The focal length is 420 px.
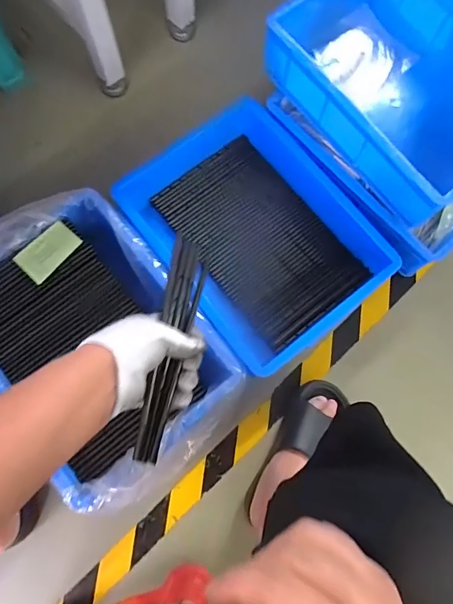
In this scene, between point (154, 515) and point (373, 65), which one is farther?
point (373, 65)

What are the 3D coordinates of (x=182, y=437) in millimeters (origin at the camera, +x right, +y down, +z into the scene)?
(-66, 200, 626)

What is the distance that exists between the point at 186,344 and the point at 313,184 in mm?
499

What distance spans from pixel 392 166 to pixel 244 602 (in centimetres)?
62.7

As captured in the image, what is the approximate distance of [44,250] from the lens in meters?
0.67

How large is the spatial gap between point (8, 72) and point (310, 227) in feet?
2.12

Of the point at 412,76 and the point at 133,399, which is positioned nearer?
the point at 133,399

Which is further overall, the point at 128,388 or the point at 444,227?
the point at 444,227

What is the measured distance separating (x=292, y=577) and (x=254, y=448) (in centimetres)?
53.0

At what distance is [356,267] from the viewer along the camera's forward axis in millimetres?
745

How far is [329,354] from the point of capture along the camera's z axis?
74.8 centimetres

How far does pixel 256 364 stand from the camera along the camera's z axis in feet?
2.10

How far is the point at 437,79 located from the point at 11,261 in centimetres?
78.4

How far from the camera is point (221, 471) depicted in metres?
0.71

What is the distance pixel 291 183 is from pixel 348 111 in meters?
0.17

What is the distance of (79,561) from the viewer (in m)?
0.71

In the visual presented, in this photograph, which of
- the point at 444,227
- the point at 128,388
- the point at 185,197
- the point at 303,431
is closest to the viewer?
the point at 128,388

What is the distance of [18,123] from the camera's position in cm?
82.2

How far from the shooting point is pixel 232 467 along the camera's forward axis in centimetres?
70.6

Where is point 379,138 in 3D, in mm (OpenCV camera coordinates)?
(237, -253, 654)

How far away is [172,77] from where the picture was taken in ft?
3.08

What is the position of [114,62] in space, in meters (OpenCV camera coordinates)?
(-0.210, -0.450, 0.794)

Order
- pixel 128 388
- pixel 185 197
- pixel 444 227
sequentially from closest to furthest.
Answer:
pixel 128 388, pixel 444 227, pixel 185 197
